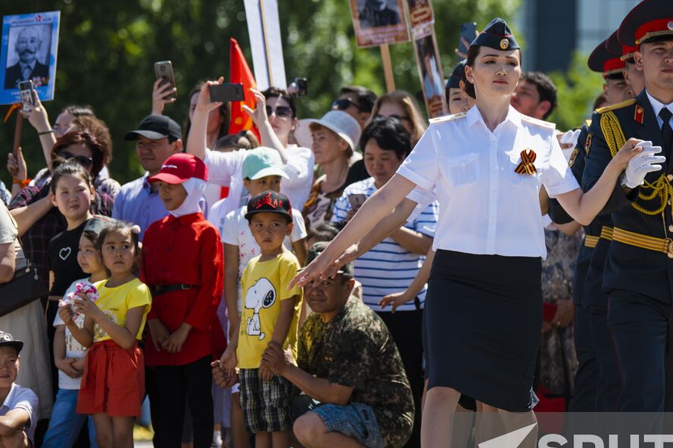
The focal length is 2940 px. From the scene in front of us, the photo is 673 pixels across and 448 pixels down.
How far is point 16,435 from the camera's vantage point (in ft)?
51.8

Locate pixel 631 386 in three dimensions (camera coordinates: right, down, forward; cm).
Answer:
(123, 67, 1216)

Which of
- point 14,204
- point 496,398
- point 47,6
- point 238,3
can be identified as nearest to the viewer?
point 496,398

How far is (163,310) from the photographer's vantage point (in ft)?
54.2

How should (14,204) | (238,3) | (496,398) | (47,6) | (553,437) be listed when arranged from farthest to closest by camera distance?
1. (238,3)
2. (47,6)
3. (14,204)
4. (553,437)
5. (496,398)

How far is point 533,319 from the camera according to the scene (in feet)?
40.8

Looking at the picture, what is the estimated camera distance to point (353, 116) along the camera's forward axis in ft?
64.7

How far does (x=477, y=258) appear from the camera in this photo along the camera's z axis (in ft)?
39.9

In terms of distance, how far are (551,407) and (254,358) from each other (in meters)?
1.61

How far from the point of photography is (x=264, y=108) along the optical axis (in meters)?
18.4

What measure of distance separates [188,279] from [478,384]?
449cm

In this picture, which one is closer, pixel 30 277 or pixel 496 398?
pixel 496 398

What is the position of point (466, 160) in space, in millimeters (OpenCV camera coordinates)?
(538, -263, 12153)

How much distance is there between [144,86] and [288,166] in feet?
84.4

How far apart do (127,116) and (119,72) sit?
3.13ft

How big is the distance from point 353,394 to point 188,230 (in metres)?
1.84

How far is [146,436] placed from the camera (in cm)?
3145

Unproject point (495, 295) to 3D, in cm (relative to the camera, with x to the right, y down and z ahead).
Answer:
(66, 30, 1222)

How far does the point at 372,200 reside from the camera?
477 inches

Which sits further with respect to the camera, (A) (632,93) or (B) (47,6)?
(B) (47,6)

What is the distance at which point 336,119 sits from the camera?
17972 mm

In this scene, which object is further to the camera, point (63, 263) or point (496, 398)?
point (63, 263)

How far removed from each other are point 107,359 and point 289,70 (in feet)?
120
